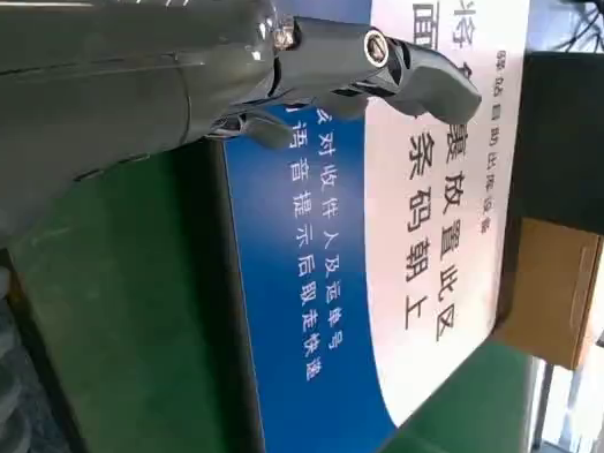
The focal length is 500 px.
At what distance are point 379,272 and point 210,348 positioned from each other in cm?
10.0

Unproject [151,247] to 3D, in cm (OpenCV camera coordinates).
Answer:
(-6.1, 0.9, 20.9)

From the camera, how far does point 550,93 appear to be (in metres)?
0.344

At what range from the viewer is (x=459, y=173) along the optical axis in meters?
0.318

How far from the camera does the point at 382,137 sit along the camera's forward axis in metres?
0.252

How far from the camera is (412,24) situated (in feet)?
0.811

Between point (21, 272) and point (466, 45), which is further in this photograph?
point (466, 45)

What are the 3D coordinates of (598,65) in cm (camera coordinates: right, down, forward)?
(20.1, -11.0, 31.6)

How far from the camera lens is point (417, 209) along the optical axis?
0.293 meters

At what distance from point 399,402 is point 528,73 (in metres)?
0.257

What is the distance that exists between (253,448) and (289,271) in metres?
0.093

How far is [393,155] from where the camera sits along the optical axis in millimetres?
262

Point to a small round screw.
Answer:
[372, 46]

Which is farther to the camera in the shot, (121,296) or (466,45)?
(466,45)

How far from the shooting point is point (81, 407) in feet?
0.673

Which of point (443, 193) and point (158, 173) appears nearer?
point (158, 173)

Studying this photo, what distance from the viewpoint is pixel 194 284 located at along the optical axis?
0.747 ft

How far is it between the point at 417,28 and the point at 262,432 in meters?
0.217
